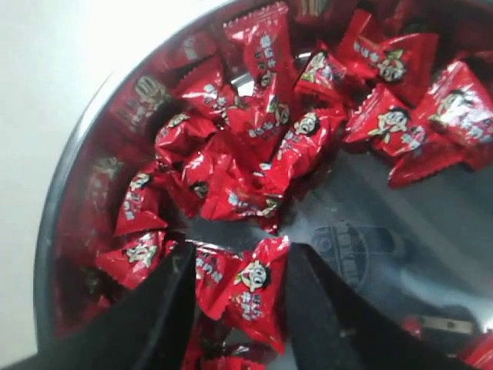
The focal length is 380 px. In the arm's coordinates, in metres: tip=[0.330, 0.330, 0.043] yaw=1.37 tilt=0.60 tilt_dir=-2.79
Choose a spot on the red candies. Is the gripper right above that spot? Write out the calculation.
Red candies: pixel (248, 286)
Spot straight below the gripper: (272, 260)
Offset right in the image ≈ -0.009 m
Offset up in the image ≈ -0.010 m
Image right, in the arm's axes = (cos(yaw), sin(yaw)) = (cos(1.37), sin(1.37)) = (0.199, 0.980)
Image up, in the arm's axes = (-sin(yaw), cos(yaw)) = (-0.980, 0.199)
Move = offset right × image right + offset up × image up = -0.009 × (0.199, 0.980) + (-0.010) × (-0.980, 0.199) = (0.008, -0.011) m
New position = tip + move = (0.330, 0.330) + (0.008, -0.011) = (0.338, 0.319) m
Length of the move = √(0.008² + (-0.011)²) = 0.014 m
Lined up (within 0.02 m)? 0.014 < 0.02, so yes
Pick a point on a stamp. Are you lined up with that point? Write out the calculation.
Stamp: pixel (347, 255)
Spot straight below the gripper: (272, 260)
Offset right in the image ≈ 0.028 m
Offset up in the image ≈ 0.002 m
Image right, in the arm's axes = (cos(yaw), sin(yaw)) = (cos(1.37), sin(1.37)) = (0.199, 0.980)
Image up, in the arm's axes = (-sin(yaw), cos(yaw)) = (-0.980, 0.199)
Move = offset right × image right + offset up × image up = 0.028 × (0.199, 0.980) + 0.002 × (-0.980, 0.199) = (0.004, 0.028) m
New position = tip + move = (0.330, 0.330) + (0.004, 0.028) = (0.334, 0.358) m
Length of the move = √(0.004² + 0.028²) = 0.028 m
Lined up (within 0.02 m)? 0.028 ≥ 0.02, so no
